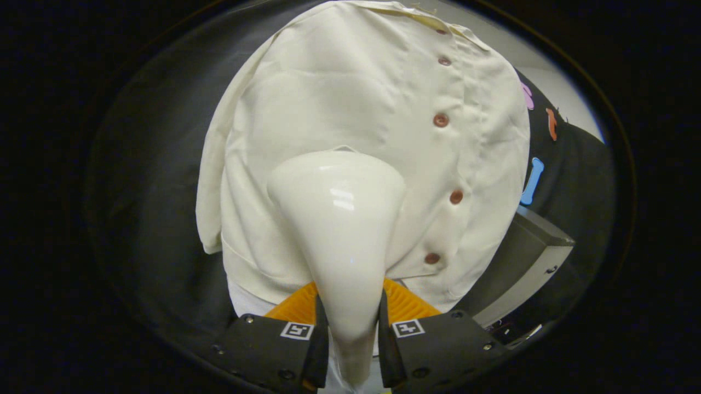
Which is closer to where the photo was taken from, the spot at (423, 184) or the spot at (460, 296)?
Comparing how far the spot at (423, 184) and the spot at (460, 296) are from the camera, the nearer is the spot at (423, 184).
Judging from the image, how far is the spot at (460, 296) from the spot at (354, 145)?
The segment joining the spot at (460, 296) and the spot at (354, 145) has a length of 252 mm.
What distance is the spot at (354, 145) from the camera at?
The spot at (354, 145) is at a depth of 144 mm.
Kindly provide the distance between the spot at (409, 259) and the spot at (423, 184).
Taking depth into account, the spot at (409, 259) and the spot at (423, 184) are 84 mm apart.
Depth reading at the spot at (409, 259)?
The photo places the spot at (409, 259) at a depth of 160 mm.
